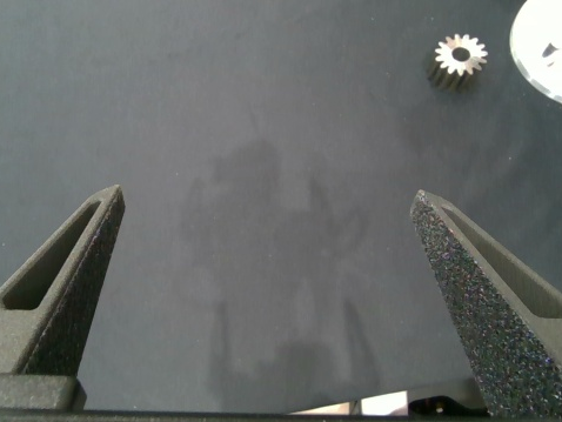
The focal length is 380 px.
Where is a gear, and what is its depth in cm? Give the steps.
Location: (456, 64)
Edge pixels: (435, 54), (478, 70)
Size in the image = √((478 - 435)² + (70 - 54)²) = 46 px
Actual size ≈ 3.8 cm
Depth = focal length × actual size / size in the image = 380 × 3.8 / 46 = 31.4 cm
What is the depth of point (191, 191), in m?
0.354
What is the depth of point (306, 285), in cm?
31.7
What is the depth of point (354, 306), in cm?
30.7
